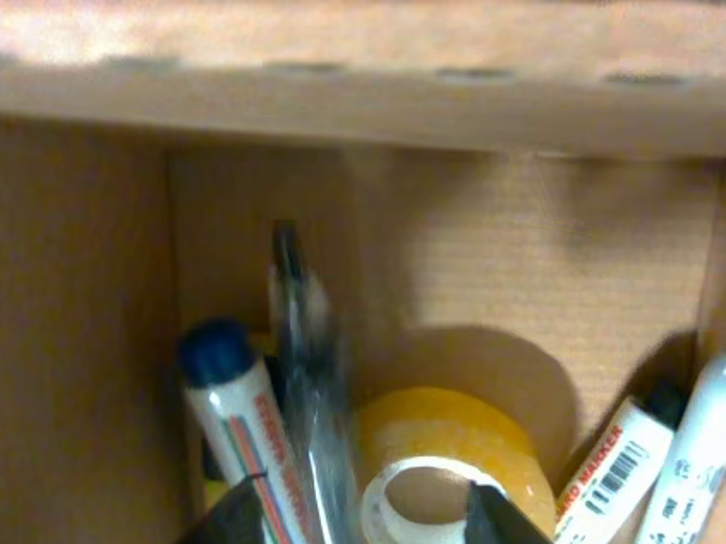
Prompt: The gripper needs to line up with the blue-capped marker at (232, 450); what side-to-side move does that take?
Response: 0.029 m to the left

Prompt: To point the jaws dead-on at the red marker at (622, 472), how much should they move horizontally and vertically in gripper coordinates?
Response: 0.061 m to the right / 0.021 m down

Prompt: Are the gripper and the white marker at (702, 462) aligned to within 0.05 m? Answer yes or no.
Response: No

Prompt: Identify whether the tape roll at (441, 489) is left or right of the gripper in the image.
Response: Right

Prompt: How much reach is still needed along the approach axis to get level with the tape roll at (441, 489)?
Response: Roughly 0.046 m

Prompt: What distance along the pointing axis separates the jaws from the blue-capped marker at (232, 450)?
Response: Roughly 0.023 m

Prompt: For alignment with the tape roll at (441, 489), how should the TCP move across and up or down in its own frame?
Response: 0.020 m to the right / 0.037 m down

